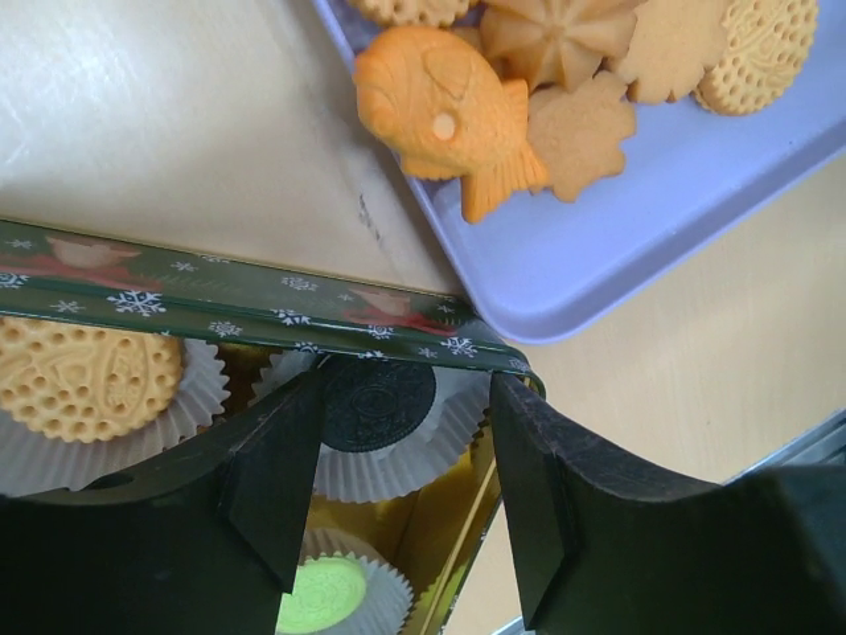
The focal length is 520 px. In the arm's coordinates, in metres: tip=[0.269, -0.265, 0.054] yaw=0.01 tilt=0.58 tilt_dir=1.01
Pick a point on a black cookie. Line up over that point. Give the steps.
Black cookie: pixel (377, 404)
Where the gripper would land: (396, 366)
Error right in the image ≈ -0.006 m
Error up in the image ≈ -0.013 m
Image right, in the arm's axes = (cos(yaw), sin(yaw)) = (cos(0.01), sin(0.01)) = (1.000, 0.010)
Image up, in the arm's axes = (-sin(yaw), cos(yaw)) = (-0.010, 1.000)
Move = error right × image right + error up × image up = -0.006 × (1.000, 0.010) + (-0.013) × (-0.010, 1.000) = (-0.006, -0.013) m
Goal = tip + move = (0.269, -0.265) + (-0.006, -0.013) = (0.263, -0.278) m
Length of the move = √((-0.006)² + (-0.013)²) = 0.014 m
Lined up already (within 0.02 m)? 0.014 < 0.02, so yes
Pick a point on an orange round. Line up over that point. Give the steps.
Orange round: pixel (79, 377)
Where the gripper would land: (396, 366)
Error right in the image ≈ -0.084 m
Error up in the image ≈ 0.010 m, ignoring height (the point only appears below the landing spot because of the viewpoint)
Image right, in the arm's axes = (cos(yaw), sin(yaw)) = (cos(0.01), sin(0.01)) = (1.000, 0.010)
Image up, in the arm's axes = (-sin(yaw), cos(yaw)) = (-0.010, 1.000)
Move = error right × image right + error up × image up = -0.084 × (1.000, 0.010) + 0.010 × (-0.010, 1.000) = (-0.084, 0.009) m
Goal = tip + move = (0.269, -0.265) + (-0.084, 0.009) = (0.185, -0.256) m
Length of the move = √((-0.084)² + 0.009²) = 0.084 m
Lined up already (within 0.02 m)? 0.084 ≥ 0.02, so no
